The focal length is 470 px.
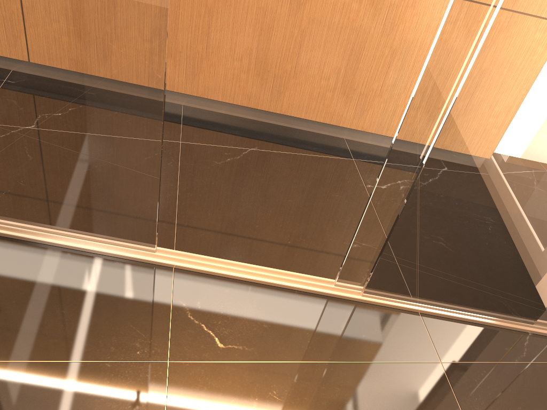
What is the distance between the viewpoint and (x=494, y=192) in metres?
1.57

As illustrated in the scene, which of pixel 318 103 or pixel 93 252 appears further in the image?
pixel 318 103

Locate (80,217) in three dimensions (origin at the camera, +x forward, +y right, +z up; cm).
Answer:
(180, -73, -5)

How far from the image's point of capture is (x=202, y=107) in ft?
9.48

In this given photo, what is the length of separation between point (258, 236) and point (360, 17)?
1268 millimetres

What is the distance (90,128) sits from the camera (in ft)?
5.10

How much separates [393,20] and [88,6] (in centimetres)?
165

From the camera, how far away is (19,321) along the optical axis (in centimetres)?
157

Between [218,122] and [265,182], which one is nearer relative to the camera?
[265,182]

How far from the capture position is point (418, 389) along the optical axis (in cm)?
167

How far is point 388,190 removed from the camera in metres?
1.63

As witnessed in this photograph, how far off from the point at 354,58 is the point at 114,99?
152 centimetres

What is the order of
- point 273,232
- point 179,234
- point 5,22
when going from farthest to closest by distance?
1. point 273,232
2. point 179,234
3. point 5,22

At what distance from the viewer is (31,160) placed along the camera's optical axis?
1651 millimetres

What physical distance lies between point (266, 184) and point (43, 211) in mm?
1057

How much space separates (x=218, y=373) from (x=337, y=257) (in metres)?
0.79

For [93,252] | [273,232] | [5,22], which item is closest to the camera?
[5,22]

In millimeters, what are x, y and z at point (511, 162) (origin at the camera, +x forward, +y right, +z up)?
(1497, 752, 134)

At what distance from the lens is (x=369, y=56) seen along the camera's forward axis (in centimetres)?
257

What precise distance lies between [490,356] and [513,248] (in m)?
0.45

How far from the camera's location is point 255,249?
2048mm

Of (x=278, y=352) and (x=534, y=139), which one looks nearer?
(x=534, y=139)

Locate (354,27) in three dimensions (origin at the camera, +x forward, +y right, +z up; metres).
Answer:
(2.48, 0.43, 0.93)
